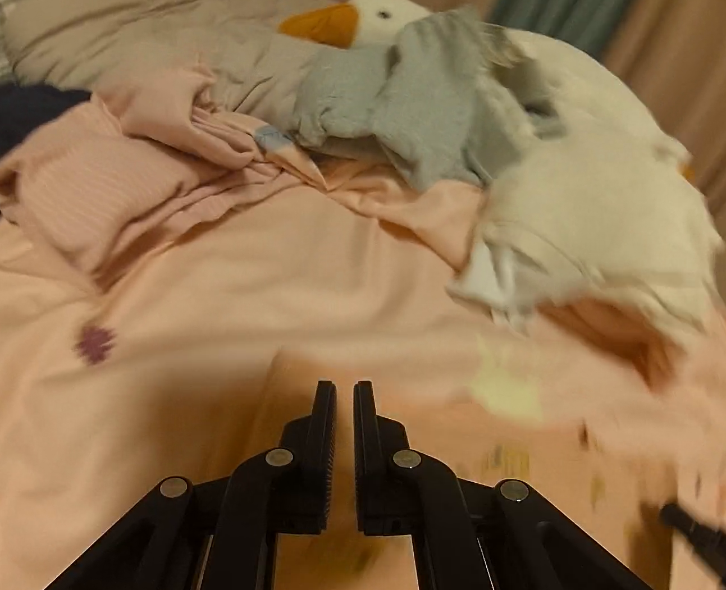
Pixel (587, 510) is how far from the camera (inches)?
7.0 inches.
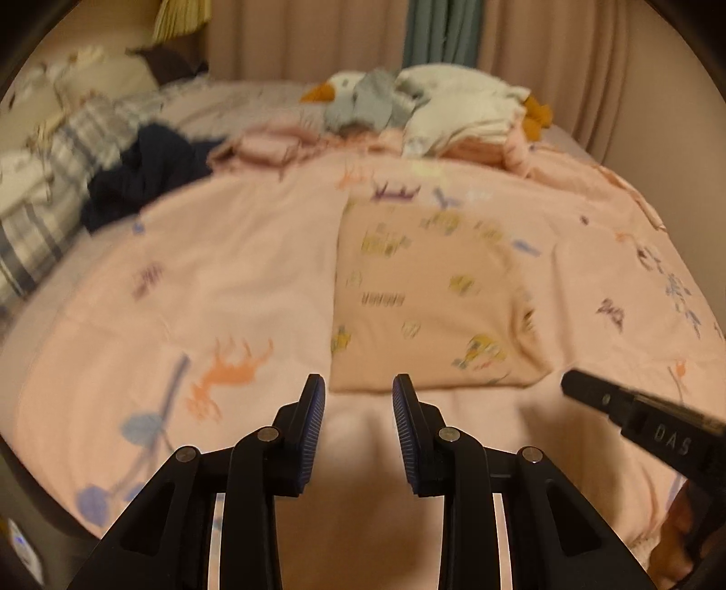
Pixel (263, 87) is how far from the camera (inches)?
35.8 inches.
